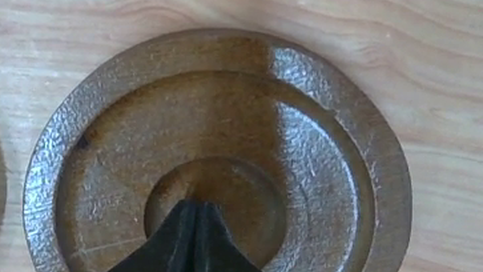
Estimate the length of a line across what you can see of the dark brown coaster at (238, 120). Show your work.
Physical size ≈ 10.4 cm
Opposite edges: (31, 162), (406, 166)
Apparent size = √((406 - 31)² + (166 - 162)²) = 375 px
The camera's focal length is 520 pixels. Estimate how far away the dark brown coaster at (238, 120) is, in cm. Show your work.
Distance = focal length · physical size / apparent size = 520 · 10.4 / 375 = 14.4 cm
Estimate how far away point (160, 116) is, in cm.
13.7
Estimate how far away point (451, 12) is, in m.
0.137
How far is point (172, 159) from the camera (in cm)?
14.2
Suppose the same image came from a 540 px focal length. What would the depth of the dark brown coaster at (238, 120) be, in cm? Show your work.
Distance = focal length · physical size / apparent size = 540 · 10.4 / 375 = 15.0 cm
